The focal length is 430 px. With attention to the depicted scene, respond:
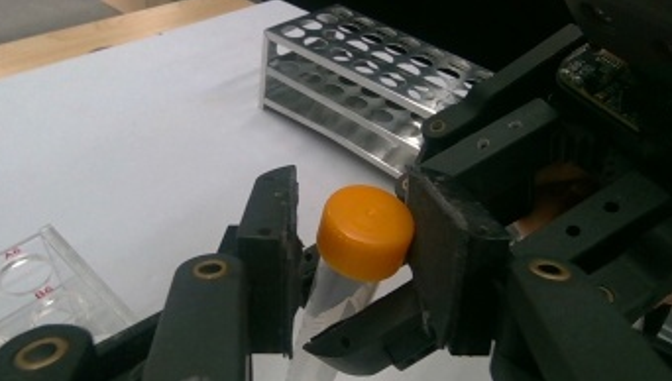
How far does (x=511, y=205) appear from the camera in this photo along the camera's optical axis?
14.7 centimetres

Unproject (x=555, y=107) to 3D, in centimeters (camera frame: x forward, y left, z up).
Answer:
(13.0, -6.4, 2.5)

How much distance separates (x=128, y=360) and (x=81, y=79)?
0.377 metres

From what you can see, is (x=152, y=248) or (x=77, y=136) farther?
(x=77, y=136)

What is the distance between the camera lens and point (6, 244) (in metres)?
0.232

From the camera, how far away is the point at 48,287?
146 mm

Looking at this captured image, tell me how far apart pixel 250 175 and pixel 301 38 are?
0.381ft

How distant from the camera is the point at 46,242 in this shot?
0.159 meters

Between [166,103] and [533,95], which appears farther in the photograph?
[166,103]

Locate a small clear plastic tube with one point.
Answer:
(309,380)

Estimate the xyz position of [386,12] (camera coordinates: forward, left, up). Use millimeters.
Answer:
(1178, -134, 485)

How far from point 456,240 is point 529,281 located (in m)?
0.013

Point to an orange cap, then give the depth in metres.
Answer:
(366, 232), 0.098 metres

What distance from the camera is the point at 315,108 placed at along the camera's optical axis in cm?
35.8

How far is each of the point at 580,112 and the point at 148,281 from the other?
21.9cm

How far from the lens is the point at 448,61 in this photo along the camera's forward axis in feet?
1.150

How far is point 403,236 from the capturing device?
10.1 centimetres

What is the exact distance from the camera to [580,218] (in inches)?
4.04
